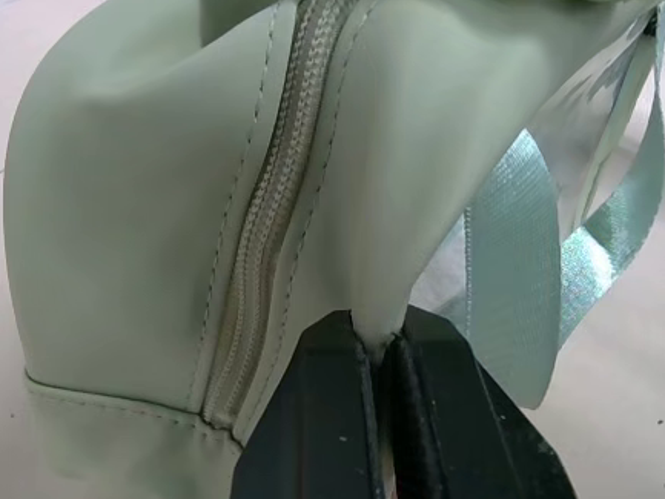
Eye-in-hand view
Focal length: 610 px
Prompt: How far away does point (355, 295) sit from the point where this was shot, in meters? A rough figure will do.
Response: I'd say 0.09 meters.

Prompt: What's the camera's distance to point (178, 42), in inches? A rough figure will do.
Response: About 4 inches.

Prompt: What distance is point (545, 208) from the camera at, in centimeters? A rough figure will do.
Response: Approximately 11 centimeters.

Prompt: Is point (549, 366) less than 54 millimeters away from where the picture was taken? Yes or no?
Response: no

